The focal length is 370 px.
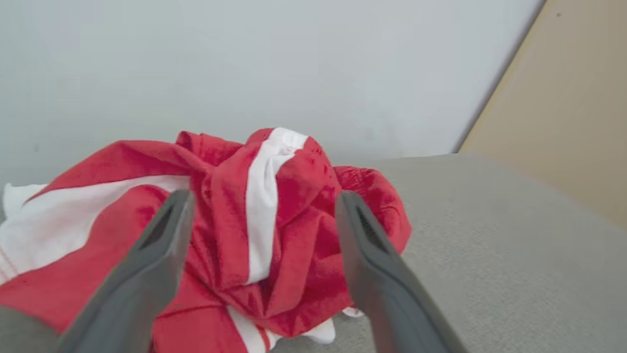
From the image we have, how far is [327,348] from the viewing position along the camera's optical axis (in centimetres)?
22.8

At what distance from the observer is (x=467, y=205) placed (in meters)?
0.501

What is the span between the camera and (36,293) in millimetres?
129

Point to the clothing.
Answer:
[285, 252]

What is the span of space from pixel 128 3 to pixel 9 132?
23.6 centimetres

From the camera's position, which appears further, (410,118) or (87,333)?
(410,118)

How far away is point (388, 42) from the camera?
0.773 metres

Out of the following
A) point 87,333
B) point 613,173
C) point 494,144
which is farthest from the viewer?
point 494,144

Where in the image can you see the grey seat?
(539, 299)

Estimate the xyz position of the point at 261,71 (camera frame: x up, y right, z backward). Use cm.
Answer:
(18.3, -9.2, -62.6)

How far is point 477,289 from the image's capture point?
32.9cm

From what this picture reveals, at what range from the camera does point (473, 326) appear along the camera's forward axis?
0.285m

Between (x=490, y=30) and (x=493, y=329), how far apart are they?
89.3 cm

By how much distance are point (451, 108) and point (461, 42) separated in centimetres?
20.8

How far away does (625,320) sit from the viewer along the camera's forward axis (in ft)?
1.193

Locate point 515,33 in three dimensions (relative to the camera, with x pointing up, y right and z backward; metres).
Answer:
(0.366, 0.514, -0.979)

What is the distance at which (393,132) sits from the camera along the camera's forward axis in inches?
38.34

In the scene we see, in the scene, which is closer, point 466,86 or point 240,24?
point 240,24

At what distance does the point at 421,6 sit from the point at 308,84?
29.6cm
